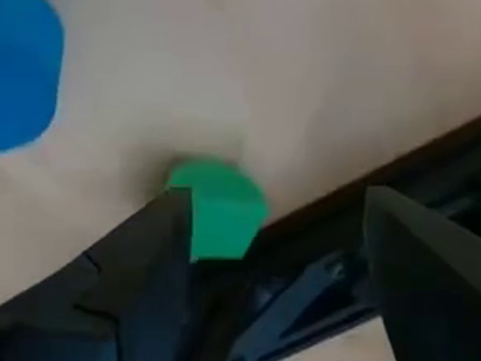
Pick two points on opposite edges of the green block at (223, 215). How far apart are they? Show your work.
Physical size ≈ 3.9 cm
Endpoints: (205, 159), (237, 257)
Size in the image = sqrt((237 - 205)^2 + (257 - 159)^2) = 103 px
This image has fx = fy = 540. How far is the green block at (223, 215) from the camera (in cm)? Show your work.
Depth = focal length * physical size / size in the image = 540 * 3.9 / 103 = 20.4 cm
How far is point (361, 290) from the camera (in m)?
0.23
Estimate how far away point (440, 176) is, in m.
0.20
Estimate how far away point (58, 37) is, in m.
0.15
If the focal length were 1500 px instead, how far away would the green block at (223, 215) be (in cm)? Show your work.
Depth = focal length * physical size / size in the image = 1500 * 3.9 / 103 = 56.8 cm
